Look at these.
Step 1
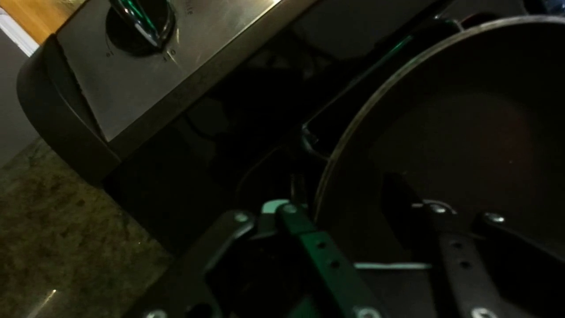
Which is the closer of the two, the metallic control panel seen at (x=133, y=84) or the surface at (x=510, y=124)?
the surface at (x=510, y=124)
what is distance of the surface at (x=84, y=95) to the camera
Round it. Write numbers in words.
twenty-one centimetres
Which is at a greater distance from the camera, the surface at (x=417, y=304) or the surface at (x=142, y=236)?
the surface at (x=142, y=236)
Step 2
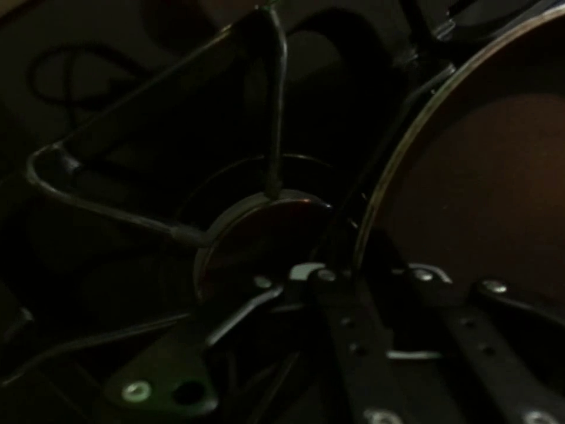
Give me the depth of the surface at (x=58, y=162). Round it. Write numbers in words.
seventeen centimetres
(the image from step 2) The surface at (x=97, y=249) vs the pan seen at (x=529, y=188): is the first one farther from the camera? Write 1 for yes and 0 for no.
1
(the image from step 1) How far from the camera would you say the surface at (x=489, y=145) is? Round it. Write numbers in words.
eighteen centimetres
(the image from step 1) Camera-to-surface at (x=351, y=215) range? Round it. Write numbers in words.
eighteen centimetres
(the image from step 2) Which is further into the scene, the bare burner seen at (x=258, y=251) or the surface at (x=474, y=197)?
the bare burner seen at (x=258, y=251)
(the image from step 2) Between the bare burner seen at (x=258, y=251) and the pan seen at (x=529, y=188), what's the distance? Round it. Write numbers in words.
twelve centimetres
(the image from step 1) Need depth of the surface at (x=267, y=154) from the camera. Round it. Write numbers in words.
twenty centimetres
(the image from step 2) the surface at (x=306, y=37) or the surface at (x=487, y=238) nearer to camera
the surface at (x=487, y=238)
